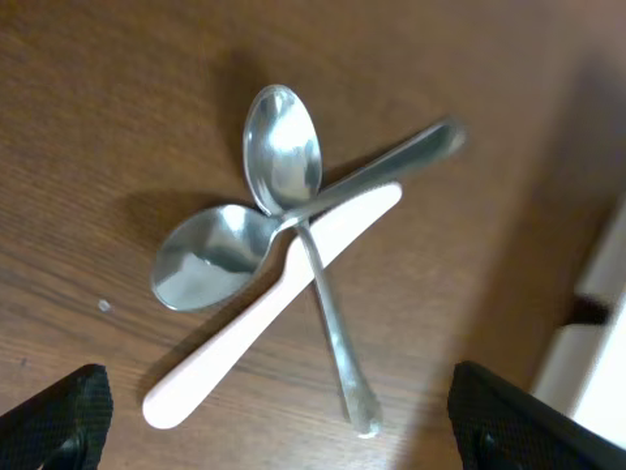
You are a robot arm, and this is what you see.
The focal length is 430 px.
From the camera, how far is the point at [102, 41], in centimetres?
Roughly 18.1 cm
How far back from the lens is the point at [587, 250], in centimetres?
Roughly 30.1 cm
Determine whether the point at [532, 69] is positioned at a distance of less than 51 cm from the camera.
Yes
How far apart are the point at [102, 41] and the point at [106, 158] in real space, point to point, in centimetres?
Roughly 5.2 cm
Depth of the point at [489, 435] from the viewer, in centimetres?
Roughly 8.1 cm
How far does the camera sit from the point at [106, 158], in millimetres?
Roughly 185 mm
